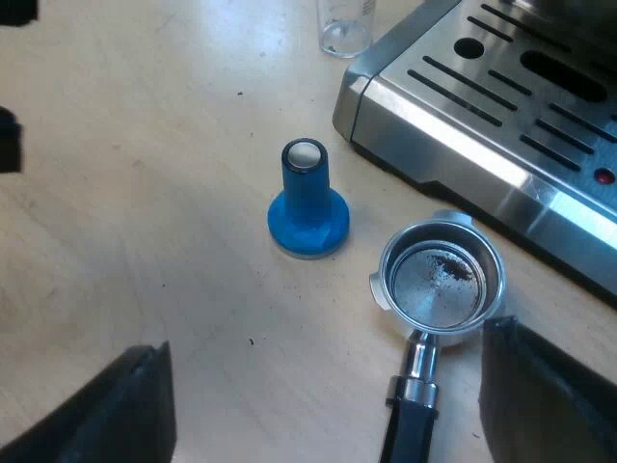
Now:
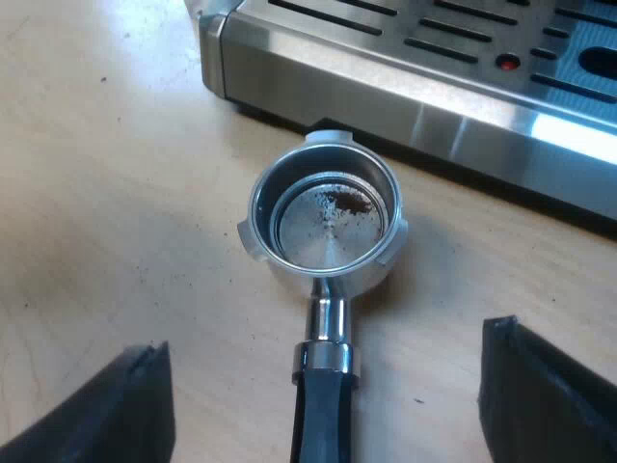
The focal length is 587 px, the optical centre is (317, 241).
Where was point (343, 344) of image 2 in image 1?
[431, 384]
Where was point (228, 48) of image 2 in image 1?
[365, 105]
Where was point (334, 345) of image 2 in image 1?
[423, 384]
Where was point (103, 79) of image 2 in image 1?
[240, 93]
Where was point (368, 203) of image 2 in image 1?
[470, 272]
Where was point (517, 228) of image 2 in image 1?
[577, 307]
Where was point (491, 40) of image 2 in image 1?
[593, 152]
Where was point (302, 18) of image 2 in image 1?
[435, 95]
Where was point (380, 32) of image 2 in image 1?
[500, 124]
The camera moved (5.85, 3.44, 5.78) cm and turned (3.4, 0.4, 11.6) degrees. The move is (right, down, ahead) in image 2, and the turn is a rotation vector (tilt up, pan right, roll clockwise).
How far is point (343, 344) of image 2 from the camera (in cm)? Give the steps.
In image 1: (431, 384)
Lens distortion: small
Corrected for the turn = (431, 384) rotated by (-3.4, -0.4, -11.6) degrees = (459, 395)
Parallax in x = 459 − 343 = 116 px
Pixels from centre = 459 − 317 = 142 px
Depth = (focal length × move right − pixels from centre × move ahead) / parallax = (587 × 5.85 − 142 × 5.78) / 116 = (3433.95 − 820.76) / 116 = 2613.19 / 116 = 22.5 cm
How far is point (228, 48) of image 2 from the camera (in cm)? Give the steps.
In image 1: (365, 105)
Lens distortion: small
Corrected for the turn = (365, 105) rotated by (-3.4, -0.4, -11.6) degrees = (336, 135)
Parallax in x = 336 − 228 = 108 px
Pixels from centre = 336 − 317 = 19 px
Depth = (focal length × move right − pixels from centre × move ahead) / parallax = (587 × 5.85 − 19 × 5.78) / 108 = (3433.95 − 109.82) / 108 = 3324.13 / 108 = 30.8 cm
